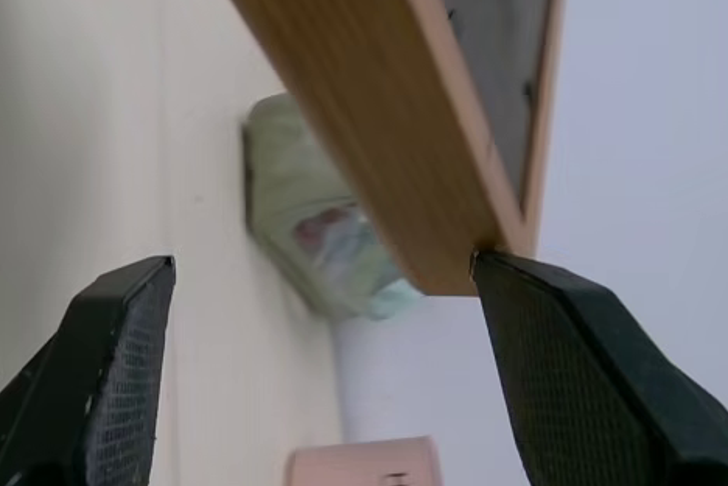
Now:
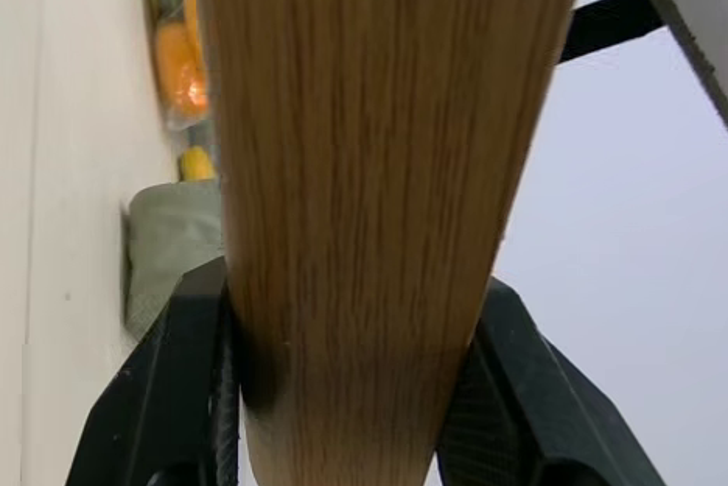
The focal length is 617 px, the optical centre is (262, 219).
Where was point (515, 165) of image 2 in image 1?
on the gripper
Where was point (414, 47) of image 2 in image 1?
moved
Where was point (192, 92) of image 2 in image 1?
hidden
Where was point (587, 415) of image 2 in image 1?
on the gripper
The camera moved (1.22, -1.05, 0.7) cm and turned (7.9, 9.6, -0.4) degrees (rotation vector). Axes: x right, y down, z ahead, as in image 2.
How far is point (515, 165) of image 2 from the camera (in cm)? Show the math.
Match in image 1: it moves with the camera, so can't triangulate
Depth by eye ≈ 5.7 cm
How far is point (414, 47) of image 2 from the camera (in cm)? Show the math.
Match in image 1: it moved, so can't triangulate
Depth by eye ≈ 5.3 cm
